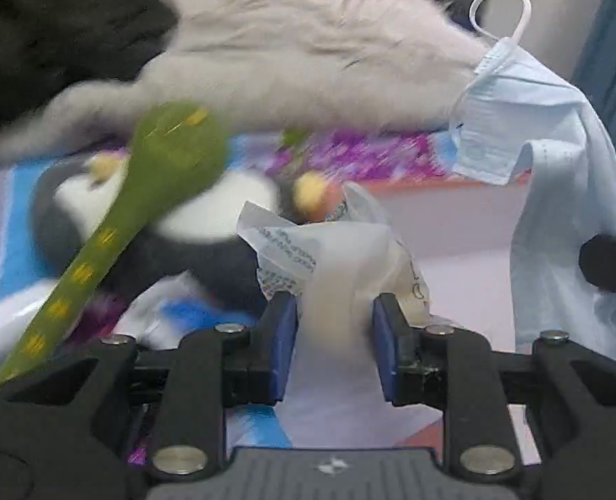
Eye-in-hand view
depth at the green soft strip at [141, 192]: 46 cm
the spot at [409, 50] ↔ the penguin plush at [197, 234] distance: 76 cm
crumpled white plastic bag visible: yes
